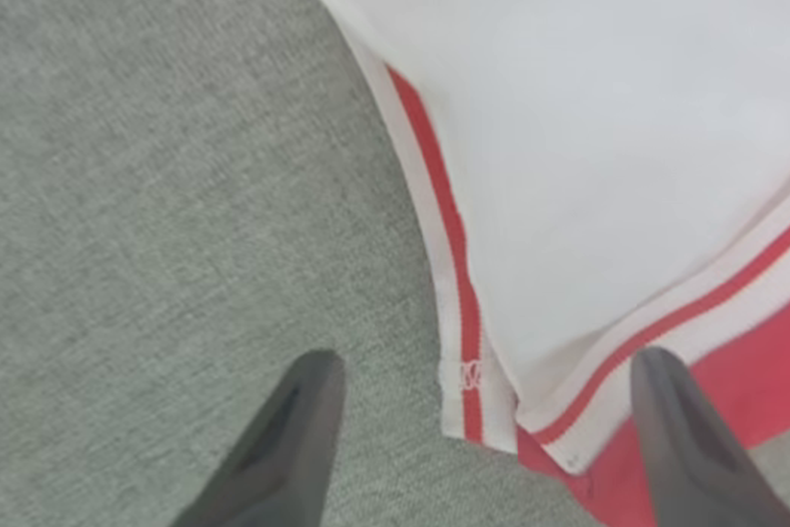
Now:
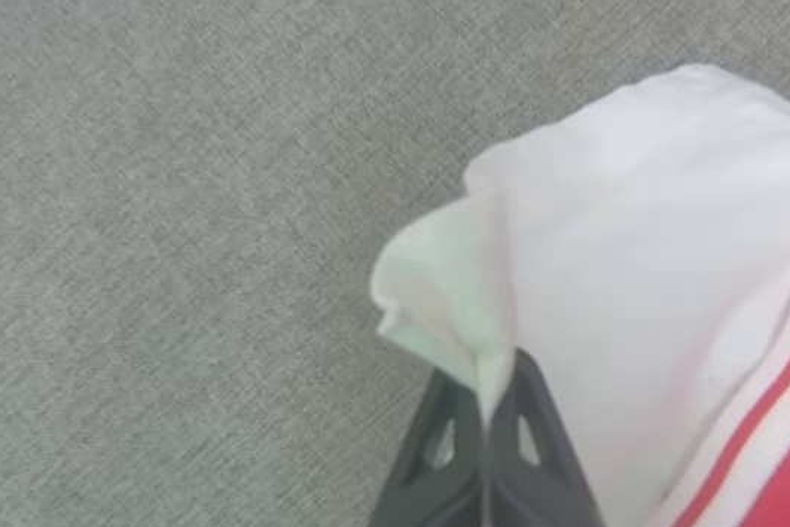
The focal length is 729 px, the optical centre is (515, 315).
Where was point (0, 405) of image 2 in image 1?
out of view
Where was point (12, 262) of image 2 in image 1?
out of view
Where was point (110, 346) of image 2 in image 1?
out of view
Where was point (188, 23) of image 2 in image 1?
out of view
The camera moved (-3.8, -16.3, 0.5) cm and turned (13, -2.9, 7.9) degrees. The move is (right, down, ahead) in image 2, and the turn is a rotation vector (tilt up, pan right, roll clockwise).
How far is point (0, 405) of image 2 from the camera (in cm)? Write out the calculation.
Match in image 1: out of view, so can't triangulate
Estimated depth ≈ 16.9 cm
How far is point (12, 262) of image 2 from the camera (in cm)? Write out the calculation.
Match in image 1: out of view, so can't triangulate
Estimated depth ≈ 17.4 cm
